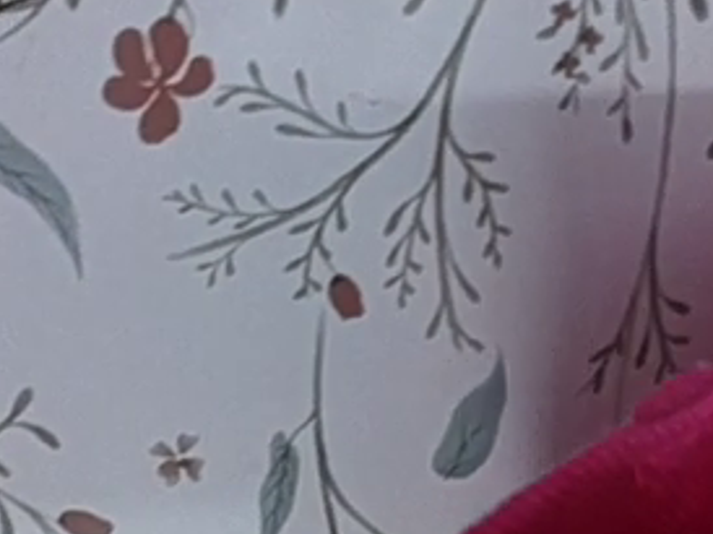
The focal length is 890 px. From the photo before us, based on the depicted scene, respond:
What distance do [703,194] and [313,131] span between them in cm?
6.8

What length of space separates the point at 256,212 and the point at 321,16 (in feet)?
0.109

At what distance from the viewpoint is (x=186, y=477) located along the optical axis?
16.3 cm

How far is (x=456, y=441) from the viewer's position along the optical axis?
16.2 centimetres

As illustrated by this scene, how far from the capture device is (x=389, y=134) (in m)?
0.142

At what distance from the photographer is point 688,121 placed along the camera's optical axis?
14.2 cm

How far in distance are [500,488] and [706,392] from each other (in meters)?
0.051

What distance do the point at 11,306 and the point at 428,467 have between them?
8.2 cm

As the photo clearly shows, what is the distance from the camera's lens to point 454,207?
0.146 meters

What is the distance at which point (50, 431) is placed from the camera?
15.9 cm

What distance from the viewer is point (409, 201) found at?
0.478 feet

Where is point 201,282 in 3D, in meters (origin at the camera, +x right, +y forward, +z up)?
(-0.026, 0.149, -0.002)

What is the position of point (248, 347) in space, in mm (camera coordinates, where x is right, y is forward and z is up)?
(-19, 154, -14)

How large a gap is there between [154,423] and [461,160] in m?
0.072

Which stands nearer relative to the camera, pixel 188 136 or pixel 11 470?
pixel 188 136

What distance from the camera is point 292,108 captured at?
0.458 ft

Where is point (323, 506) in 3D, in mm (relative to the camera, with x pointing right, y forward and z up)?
(-7, 167, -46)

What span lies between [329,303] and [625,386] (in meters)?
0.058

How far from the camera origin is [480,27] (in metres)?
0.136
